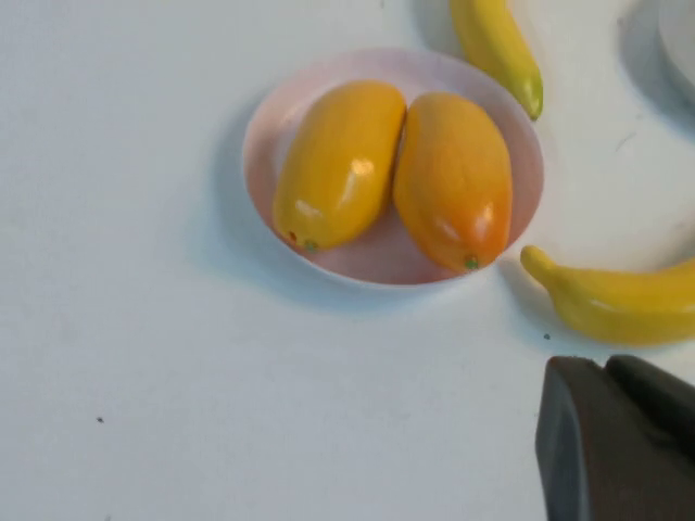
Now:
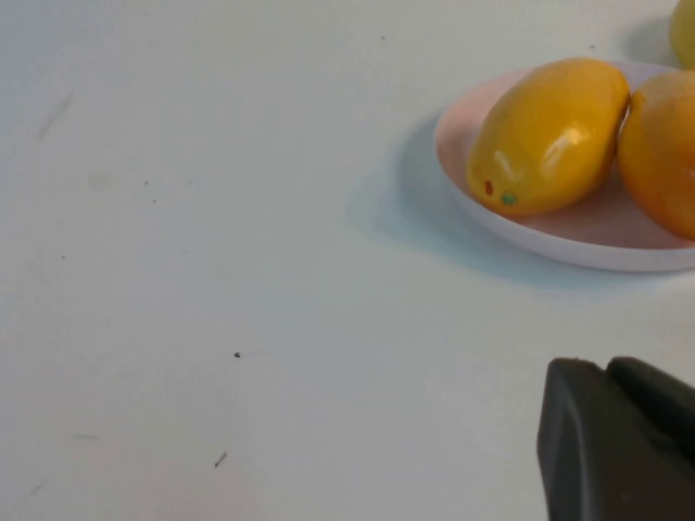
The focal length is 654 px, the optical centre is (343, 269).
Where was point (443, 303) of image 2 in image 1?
[269, 338]
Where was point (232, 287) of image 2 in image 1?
[82, 344]
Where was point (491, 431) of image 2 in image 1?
[312, 455]
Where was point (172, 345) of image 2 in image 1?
[38, 414]
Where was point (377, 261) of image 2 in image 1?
[209, 299]
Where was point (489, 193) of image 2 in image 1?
[294, 240]
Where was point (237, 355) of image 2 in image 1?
[99, 419]
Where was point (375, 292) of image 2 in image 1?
[211, 333]
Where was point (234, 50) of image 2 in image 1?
[26, 29]
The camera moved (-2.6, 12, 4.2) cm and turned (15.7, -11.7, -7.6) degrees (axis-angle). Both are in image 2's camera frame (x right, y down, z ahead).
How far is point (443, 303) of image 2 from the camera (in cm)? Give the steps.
Same point in image 1: (269, 338)
Lens distortion: small
Without the rotation = (269, 338) rotated by (-15.7, 11.7, 7.6) degrees = (381, 527)
Disparity in y = 527 - 303 = 224 px
Pixels from centre = 527 - 269 = 258 px
Depth = (focal length * move down - pixels from centre * move ahead) / disparity = (654 * 12 - 258 * 4.2) / 224 = (7848 - 1083.6) / 224 = 6764.4 / 224 = 30.2 cm
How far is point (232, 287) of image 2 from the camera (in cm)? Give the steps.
Same point in image 1: (82, 344)
Lens distortion: small
Without the rotation = (82, 344) rotated by (-15.7, 11.7, 7.6) degrees = (197, 498)
Disparity in y = 498 - 287 = 211 px
Pixels from centre = 498 - 269 = 229 px
Depth = (focal length * move down - pixels from centre * move ahead) / disparity = (654 * 12 - 229 * 4.2) / 211 = (7848 - 961.8) / 211 = 6886.2 / 211 = 32.6 cm
